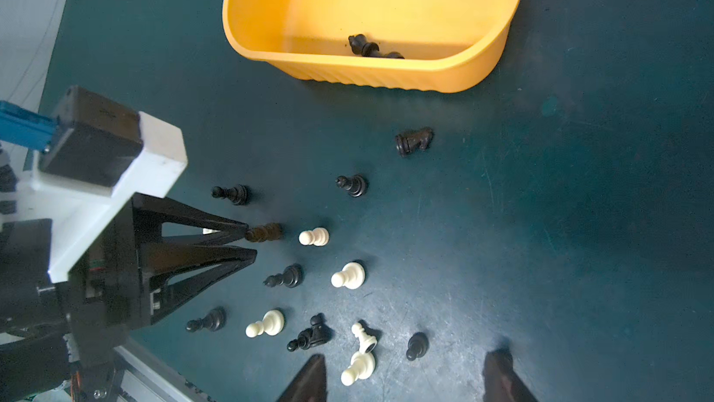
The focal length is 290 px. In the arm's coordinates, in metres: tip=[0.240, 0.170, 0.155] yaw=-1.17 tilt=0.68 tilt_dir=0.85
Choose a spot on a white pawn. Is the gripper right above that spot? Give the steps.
White pawn: at (270, 326)
Going straight down, the gripper lands at: (458, 302)
Gap right in the image ≈ -0.176 m
Gap up in the image ≈ -0.029 m
Image right, in the arm's axes = (cos(yaw), sin(yaw)) = (cos(-1.17), sin(-1.17)) = (0.390, -0.921)
Image up, in the arm's axes = (-sin(yaw), cos(yaw)) = (0.921, 0.390)
Move = gap right * image right + gap up * image up = -0.176 * (0.390, -0.921) + (-0.029) * (0.921, 0.390) = (-0.095, 0.151) m
New position = tip + move = (0.240, 0.170) + (-0.095, 0.151) = (0.145, 0.321) m
Distance to move = sqrt((-0.095)^2 + 0.151^2) = 0.178 m
Lined up (within 0.02 m)? 0.178 >= 0.02, so no
